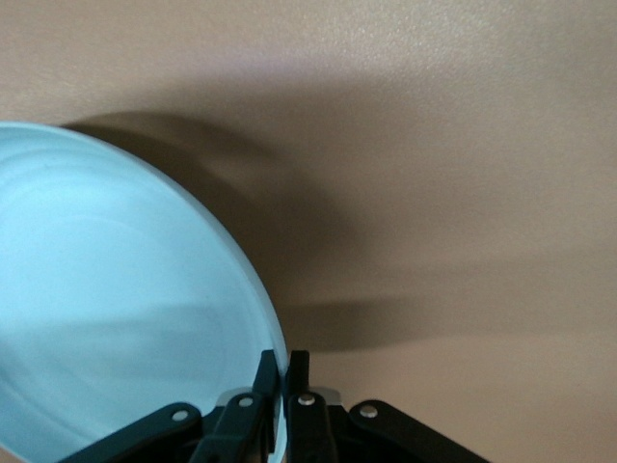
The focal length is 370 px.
[request] distance from camera to point [178, 14]? No need to be exact.
[reply] roughly 5 inches
[request] Point to the light blue plate.
[reply] [117, 309]
[request] I'd like the distance from the camera to point [254, 276]. No need to be exact.
[reply] roughly 6 inches
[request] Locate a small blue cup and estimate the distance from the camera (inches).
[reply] not in view
